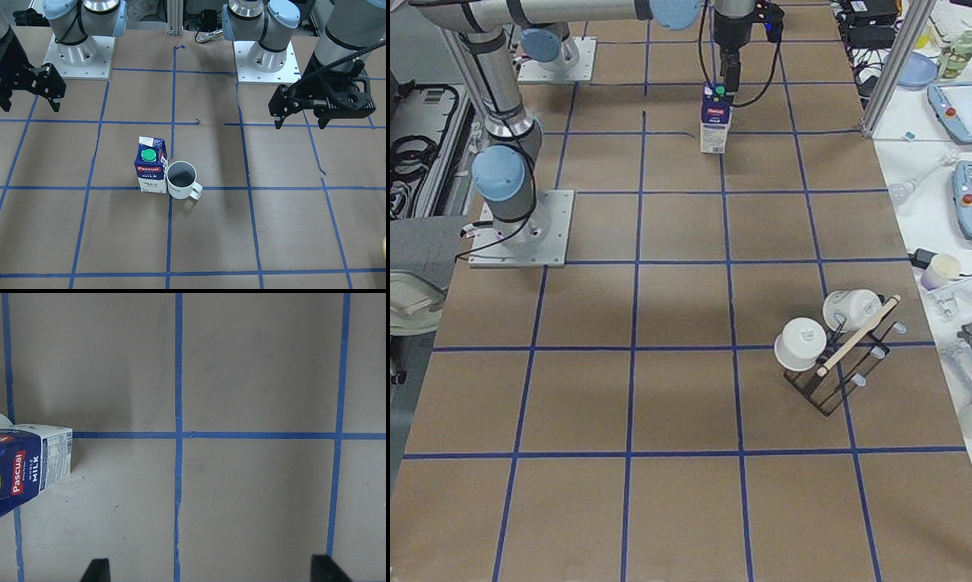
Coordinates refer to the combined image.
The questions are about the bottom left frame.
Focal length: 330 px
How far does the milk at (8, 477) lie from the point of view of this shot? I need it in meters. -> 0.314 m
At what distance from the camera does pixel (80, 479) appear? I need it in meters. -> 0.489 m
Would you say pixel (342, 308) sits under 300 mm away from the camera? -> no
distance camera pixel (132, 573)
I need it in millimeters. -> 509 mm
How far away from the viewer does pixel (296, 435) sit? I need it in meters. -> 0.493 m
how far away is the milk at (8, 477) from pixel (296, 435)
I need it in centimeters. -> 37.9 cm
